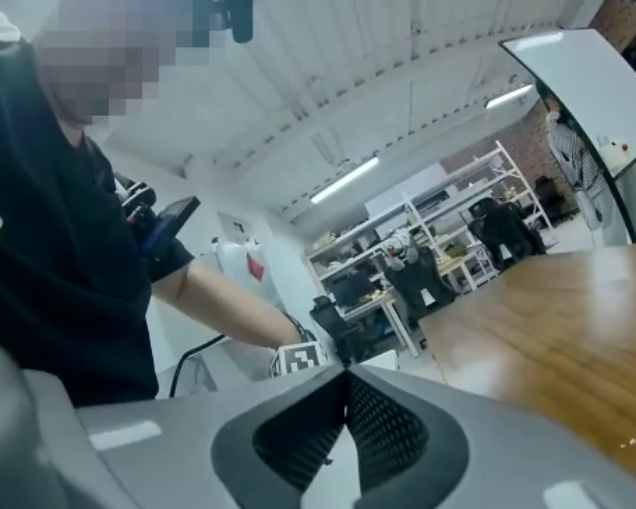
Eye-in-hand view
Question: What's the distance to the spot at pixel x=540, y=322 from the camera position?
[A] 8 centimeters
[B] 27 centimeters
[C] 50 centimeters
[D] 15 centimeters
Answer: [B] 27 centimeters

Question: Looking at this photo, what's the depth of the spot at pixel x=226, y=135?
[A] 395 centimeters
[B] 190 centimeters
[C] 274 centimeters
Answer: [B] 190 centimeters

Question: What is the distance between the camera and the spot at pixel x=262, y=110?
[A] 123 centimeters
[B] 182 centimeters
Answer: [B] 182 centimeters

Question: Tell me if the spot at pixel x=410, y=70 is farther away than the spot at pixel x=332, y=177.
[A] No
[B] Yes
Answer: [A] No

